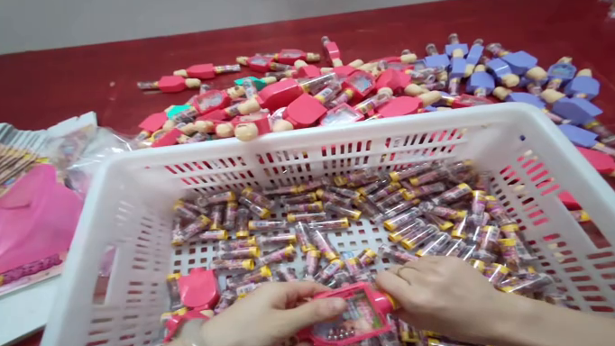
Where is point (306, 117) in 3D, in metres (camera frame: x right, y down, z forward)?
(-0.003, -0.113, 0.461)

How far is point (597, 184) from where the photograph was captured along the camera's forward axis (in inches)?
12.04

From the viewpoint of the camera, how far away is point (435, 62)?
0.737 meters

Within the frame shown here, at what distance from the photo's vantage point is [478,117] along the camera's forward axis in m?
0.409

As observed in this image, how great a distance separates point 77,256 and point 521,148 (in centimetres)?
59.3

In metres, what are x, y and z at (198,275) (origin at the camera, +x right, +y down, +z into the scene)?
(-0.240, 0.298, 0.589)

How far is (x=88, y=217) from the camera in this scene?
34.2 centimetres

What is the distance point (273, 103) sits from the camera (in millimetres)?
499

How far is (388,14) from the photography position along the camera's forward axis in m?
0.954

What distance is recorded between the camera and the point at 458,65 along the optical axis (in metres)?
0.691

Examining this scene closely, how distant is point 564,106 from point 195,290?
0.908m

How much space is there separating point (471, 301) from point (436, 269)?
0.037 meters

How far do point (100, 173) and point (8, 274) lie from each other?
13.90 inches

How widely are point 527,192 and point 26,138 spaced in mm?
1033

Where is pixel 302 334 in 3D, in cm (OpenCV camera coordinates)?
(-0.5, 17.9, 22.1)

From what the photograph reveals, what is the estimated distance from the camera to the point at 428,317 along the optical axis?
0.207 meters

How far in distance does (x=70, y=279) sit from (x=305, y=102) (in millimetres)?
429

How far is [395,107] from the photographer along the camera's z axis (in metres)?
0.503
